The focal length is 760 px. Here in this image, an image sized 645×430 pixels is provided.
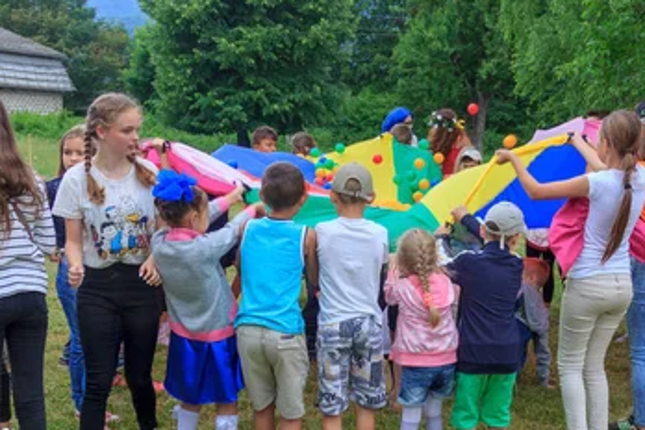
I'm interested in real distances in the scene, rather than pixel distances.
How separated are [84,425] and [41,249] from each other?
979 mm

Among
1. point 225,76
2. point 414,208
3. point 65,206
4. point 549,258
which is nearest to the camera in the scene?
point 65,206

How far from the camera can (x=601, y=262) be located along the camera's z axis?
4.16 meters

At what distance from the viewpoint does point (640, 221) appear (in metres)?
4.56

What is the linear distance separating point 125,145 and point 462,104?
126 ft

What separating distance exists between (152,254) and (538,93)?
69.5ft

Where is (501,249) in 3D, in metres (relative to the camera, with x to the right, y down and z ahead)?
(0.95, 0.18, 4.02)

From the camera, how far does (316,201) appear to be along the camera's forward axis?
5185 mm

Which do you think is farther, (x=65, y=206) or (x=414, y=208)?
(x=414, y=208)

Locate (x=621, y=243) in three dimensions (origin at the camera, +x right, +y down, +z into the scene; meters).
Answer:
(1.63, 0.16, 4.16)

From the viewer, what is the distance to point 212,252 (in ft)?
12.4

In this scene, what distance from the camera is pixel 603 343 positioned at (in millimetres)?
4298

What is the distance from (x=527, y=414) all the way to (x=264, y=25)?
27658 millimetres

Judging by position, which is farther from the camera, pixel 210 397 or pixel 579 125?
pixel 579 125

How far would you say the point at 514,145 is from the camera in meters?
5.38

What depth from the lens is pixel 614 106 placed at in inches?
543

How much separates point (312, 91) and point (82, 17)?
36711mm

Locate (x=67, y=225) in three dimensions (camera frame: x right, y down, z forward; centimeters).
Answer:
(-125, 5, 370)

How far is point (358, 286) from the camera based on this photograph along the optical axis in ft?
12.6

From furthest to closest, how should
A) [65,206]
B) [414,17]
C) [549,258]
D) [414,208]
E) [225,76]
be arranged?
[414,17]
[225,76]
[549,258]
[414,208]
[65,206]

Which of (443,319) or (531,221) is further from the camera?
(531,221)

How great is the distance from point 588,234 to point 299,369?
1747 mm

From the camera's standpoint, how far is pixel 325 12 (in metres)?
32.0
